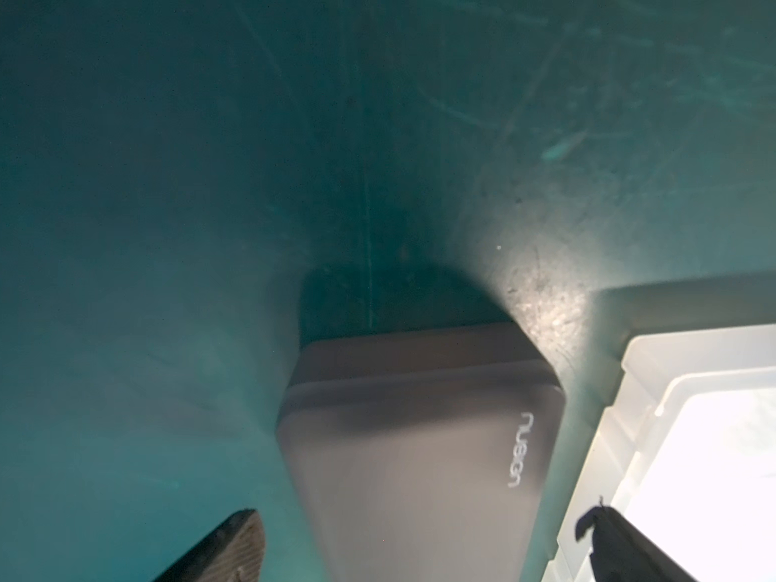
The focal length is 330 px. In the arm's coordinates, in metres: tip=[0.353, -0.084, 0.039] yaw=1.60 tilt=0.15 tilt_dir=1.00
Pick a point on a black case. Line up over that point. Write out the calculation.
Black case: pixel (421, 466)
Going straight down, the gripper lands at: (428, 507)
Gap right in the picture ≈ -0.001 m
Gap up in the picture ≈ 0.018 m
Picture right, in the arm's axes = (cos(yaw), sin(yaw)) = (cos(1.60), sin(1.60)) = (-0.029, 1.000)
Picture up, in the arm's axes = (-sin(yaw), cos(yaw)) = (-1.000, -0.029)
Move = gap right * picture right + gap up * picture up = -0.001 * (-0.029, 1.000) + 0.018 * (-1.000, -0.029) = (-0.018, -0.002) m
Target = tip + move = (0.353, -0.084) + (-0.018, -0.002) = (0.335, -0.086) m
Length of the move = sqrt((-0.018)^2 + (-0.002)^2) = 0.018 m
Lined up before moving (within 0.02 m)? 0.018 < 0.02, so yes
